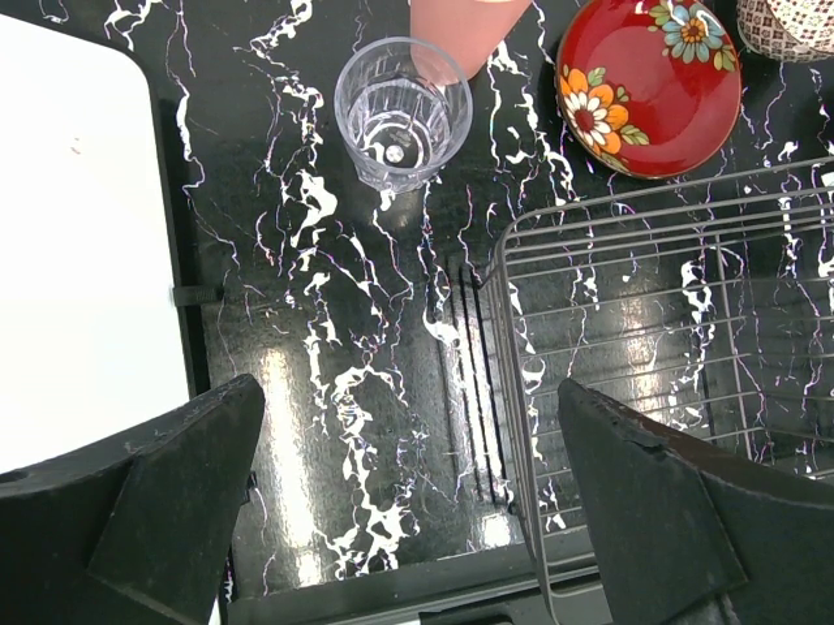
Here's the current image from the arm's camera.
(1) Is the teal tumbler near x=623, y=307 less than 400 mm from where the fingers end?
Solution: I'd need a view that shows the teal tumbler, and this one doesn't.
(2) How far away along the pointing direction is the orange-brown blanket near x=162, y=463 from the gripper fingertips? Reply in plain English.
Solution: I can't tell, because I don't see any orange-brown blanket.
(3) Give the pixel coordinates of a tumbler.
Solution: x=402, y=113
